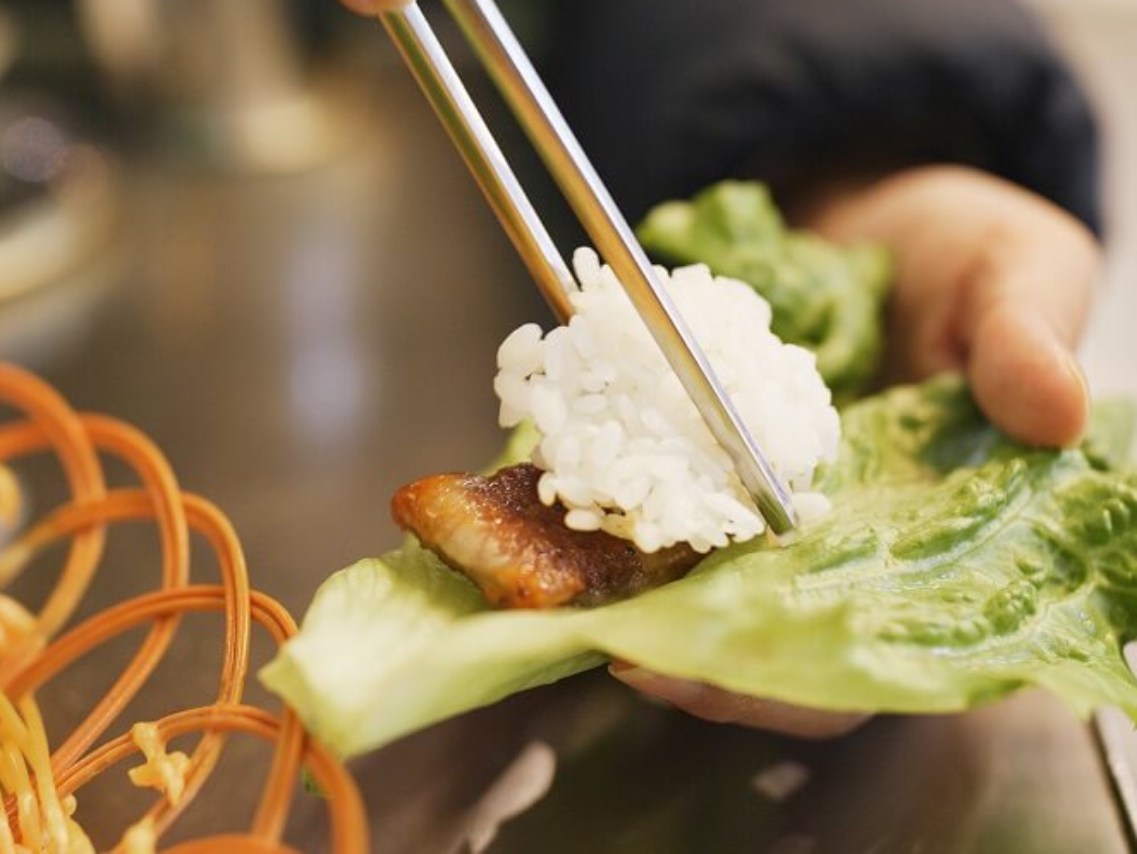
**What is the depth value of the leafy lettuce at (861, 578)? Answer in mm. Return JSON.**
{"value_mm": 296}

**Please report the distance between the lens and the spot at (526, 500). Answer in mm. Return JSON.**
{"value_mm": 303}

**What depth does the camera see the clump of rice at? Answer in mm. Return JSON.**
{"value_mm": 296}

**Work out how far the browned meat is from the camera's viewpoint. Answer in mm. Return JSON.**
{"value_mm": 292}

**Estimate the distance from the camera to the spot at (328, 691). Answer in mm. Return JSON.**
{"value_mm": 268}

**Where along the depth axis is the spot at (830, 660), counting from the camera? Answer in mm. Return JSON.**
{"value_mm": 269}

